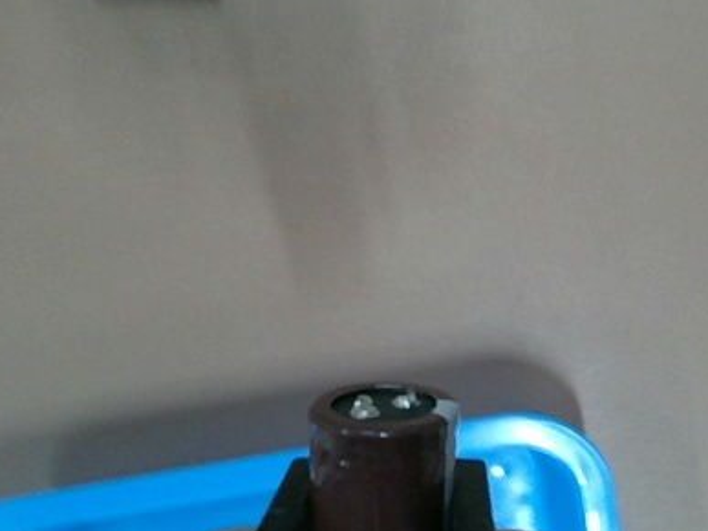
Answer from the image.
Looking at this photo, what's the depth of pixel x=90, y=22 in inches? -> It's 10.5 in away.
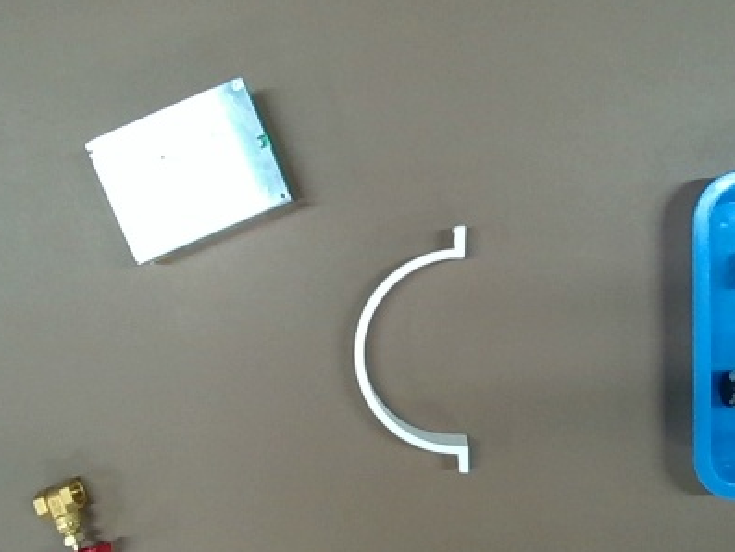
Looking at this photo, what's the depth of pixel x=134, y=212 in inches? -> It's 21.7 in away.
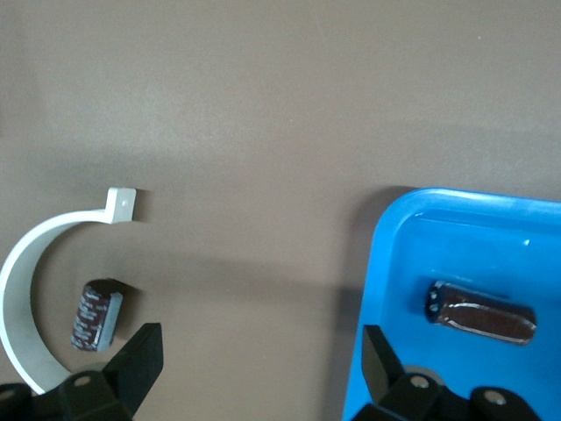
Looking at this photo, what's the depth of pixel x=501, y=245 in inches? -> It's 9.3 in away.
